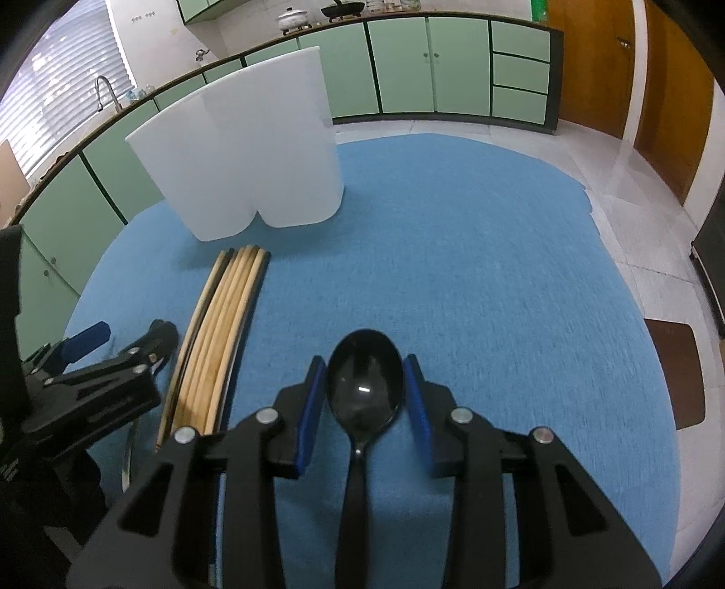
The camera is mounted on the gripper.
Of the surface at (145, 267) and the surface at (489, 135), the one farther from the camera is the surface at (489, 135).
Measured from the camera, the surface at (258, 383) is 134mm away.
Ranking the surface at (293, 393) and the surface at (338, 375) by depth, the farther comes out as the surface at (338, 375).
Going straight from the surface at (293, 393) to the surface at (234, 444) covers 31mm.
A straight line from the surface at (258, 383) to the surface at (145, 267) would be 209mm long.
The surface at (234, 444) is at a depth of 61mm.
